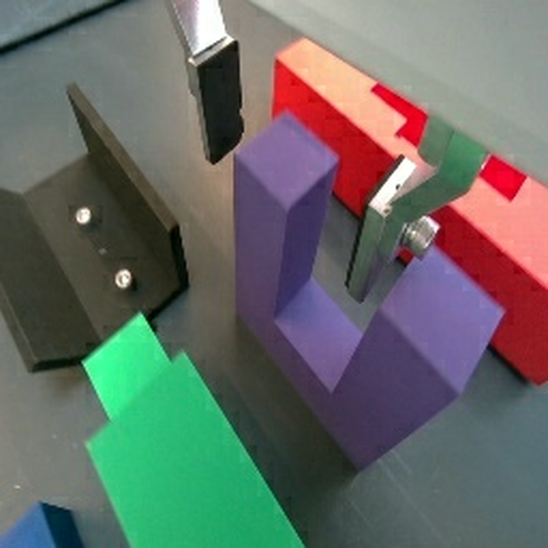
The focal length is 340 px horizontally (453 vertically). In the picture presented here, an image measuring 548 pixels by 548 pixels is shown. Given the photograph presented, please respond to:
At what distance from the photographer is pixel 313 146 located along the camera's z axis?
5.27 inches

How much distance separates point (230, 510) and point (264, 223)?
82mm

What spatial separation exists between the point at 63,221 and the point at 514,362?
0.299 metres

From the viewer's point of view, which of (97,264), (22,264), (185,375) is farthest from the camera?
(97,264)

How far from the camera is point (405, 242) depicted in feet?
0.374

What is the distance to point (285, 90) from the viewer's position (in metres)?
0.248

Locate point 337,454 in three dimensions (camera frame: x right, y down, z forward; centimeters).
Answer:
(3.8, 7.4, 18.1)

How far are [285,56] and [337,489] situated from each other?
0.214 metres

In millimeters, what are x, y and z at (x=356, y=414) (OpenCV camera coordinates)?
(40, 48, 150)

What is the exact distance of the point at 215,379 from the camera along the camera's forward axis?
19.4 cm

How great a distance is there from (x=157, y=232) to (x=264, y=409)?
0.320 feet

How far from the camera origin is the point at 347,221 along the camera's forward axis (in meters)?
0.250

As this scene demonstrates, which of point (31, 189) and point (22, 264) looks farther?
point (31, 189)

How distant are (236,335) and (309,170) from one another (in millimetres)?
104

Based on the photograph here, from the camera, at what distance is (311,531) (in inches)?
6.51

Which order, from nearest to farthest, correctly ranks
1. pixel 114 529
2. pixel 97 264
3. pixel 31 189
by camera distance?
1. pixel 114 529
2. pixel 97 264
3. pixel 31 189

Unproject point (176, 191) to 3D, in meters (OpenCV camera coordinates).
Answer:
(-0.069, -0.047, 0.252)

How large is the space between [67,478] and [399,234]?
7.08 inches

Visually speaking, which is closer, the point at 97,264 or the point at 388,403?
the point at 388,403

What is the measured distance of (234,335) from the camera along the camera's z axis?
207 mm

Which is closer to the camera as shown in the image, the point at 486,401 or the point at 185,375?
the point at 185,375

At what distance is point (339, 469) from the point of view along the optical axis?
178 millimetres

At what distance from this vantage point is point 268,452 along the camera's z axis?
18.0cm
